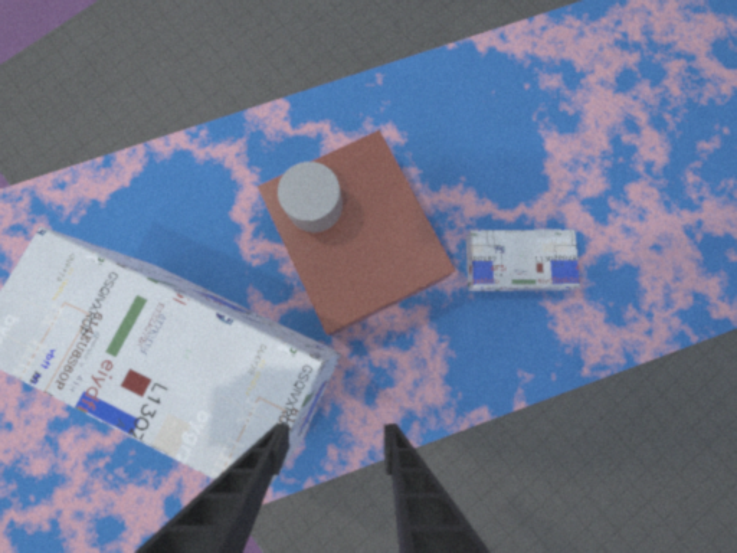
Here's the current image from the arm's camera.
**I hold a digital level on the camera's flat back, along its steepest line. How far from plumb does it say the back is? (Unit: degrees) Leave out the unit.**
81

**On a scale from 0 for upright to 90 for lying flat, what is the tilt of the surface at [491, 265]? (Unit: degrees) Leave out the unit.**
90

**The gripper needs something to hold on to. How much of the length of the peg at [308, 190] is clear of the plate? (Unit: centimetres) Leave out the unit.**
2

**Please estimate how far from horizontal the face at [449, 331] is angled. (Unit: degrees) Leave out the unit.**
0

